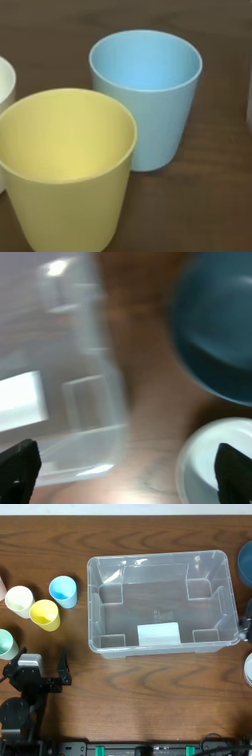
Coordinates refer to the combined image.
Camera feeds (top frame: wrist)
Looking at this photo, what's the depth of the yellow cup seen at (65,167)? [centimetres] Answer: 29.6 cm.
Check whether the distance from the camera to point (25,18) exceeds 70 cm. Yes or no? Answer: No.
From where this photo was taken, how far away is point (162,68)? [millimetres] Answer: 337 mm.
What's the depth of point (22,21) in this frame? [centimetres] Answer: 51.0 cm.
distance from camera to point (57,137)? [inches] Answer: 11.1 in.
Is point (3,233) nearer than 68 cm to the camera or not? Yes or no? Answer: Yes.
